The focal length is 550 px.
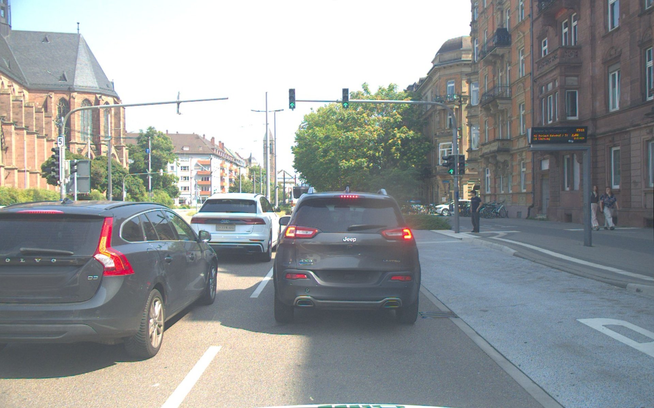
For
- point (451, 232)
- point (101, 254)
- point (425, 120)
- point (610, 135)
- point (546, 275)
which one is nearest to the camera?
point (101, 254)

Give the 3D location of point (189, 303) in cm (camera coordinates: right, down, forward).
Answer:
(-172, 118, 661)

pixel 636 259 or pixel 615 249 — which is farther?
pixel 615 249

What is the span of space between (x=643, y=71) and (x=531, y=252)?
14.1 m

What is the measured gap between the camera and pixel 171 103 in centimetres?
2315

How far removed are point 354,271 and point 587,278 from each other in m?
5.72

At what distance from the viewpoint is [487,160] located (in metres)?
42.6

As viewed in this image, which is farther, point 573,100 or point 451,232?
point 573,100

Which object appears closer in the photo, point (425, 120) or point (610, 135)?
point (610, 135)

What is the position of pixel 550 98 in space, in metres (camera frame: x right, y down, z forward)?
(11.91, -5.36, 30.06)

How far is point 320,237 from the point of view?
20.7ft

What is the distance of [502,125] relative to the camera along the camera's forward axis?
1620 inches

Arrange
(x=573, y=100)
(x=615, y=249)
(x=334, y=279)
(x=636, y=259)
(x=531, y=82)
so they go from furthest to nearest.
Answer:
(x=531, y=82)
(x=573, y=100)
(x=615, y=249)
(x=636, y=259)
(x=334, y=279)

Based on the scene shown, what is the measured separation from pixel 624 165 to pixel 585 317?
2050 centimetres

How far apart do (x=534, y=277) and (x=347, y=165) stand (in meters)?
52.2

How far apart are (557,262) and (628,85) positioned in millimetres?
16012

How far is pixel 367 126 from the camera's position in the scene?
6265 cm

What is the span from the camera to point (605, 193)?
22989 mm

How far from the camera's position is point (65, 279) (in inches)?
184

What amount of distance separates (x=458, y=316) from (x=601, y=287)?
3.13m

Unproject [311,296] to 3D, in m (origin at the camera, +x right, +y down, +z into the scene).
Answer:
(-0.23, 1.03, 6.20)

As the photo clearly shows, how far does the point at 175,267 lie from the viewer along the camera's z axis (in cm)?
596

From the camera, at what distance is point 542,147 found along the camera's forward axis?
1580cm
